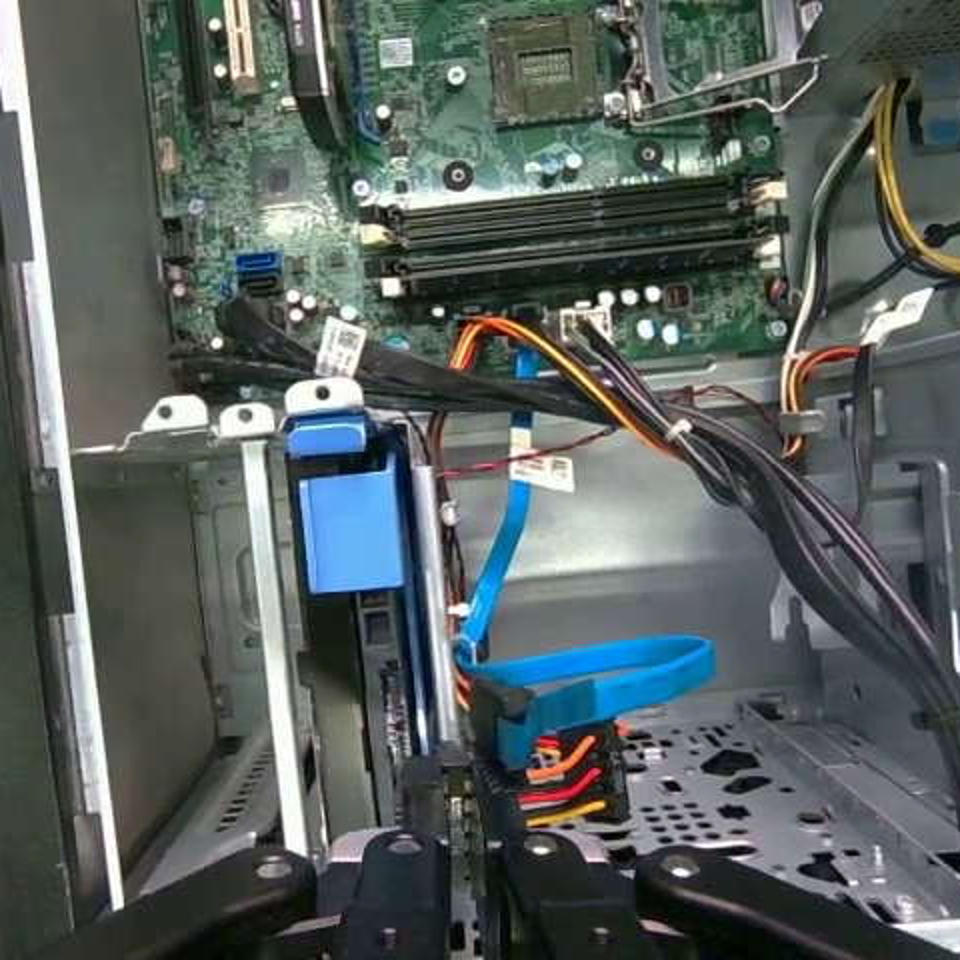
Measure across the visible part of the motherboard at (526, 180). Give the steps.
Actual span ~ 24.1 cm
Opposite edges: (159, 180), (779, 180)
Apparent span = 779 - 159 = 620 px
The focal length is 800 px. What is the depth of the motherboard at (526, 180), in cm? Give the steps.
Distance = focal length * actual span / apparent span = 800 * 24.1 / 620 = 31.1 cm
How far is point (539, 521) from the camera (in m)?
0.34
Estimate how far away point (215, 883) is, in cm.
10.4
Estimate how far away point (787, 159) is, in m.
0.32
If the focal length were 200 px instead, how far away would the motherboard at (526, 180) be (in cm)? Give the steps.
Distance = focal length * actual span / apparent span = 200 * 24.1 / 620 = 7.8 cm
